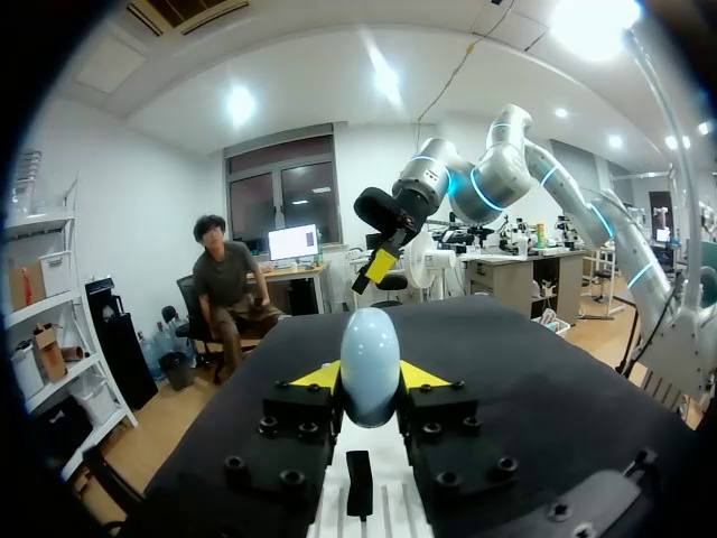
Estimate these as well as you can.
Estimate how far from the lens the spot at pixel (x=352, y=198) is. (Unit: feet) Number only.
9.0
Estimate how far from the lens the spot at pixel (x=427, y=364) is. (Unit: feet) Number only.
1.3
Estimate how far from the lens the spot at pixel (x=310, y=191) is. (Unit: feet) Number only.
9.3
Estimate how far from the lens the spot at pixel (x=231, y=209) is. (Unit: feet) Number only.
9.4
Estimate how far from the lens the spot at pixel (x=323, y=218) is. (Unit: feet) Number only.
9.5
